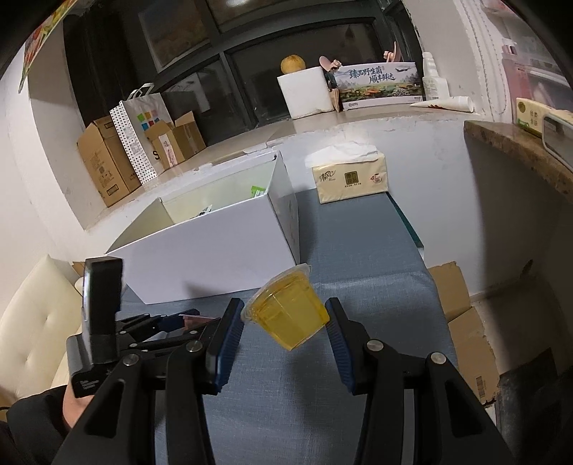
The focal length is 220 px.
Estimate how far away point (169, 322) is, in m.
0.23
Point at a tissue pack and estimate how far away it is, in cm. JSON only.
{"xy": [348, 177], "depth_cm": 36.3}
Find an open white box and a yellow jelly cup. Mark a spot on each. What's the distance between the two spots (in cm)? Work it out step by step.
Open white box: at (215, 250), depth ≈ 24.6 cm
Yellow jelly cup: at (288, 316), depth ≈ 10.0 cm
Gap in the image plane ≈ 8.5 cm
Depth gap = 24.6 − 10.0 = 14.6 cm
Distance = √(gap in the image plane² + depth gap²) = √(8.5² + 14.6²) = 16.9 cm
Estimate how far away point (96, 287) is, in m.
0.11
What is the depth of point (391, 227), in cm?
29.4
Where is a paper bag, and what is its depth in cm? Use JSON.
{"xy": [140, 132], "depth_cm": 68.8}
